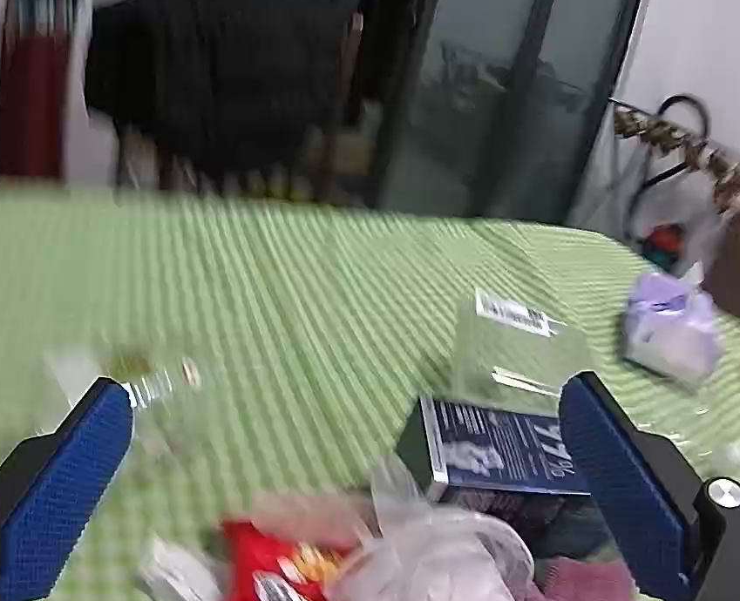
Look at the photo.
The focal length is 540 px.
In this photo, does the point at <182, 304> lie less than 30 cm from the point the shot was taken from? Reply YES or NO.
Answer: NO
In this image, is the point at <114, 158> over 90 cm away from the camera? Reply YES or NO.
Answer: YES
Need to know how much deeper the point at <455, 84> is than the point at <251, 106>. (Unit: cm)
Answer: 124.4 cm
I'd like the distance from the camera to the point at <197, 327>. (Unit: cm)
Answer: 38.2 cm
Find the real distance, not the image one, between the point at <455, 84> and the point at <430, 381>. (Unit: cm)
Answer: 203.9 cm
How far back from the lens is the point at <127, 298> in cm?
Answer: 38.5 cm
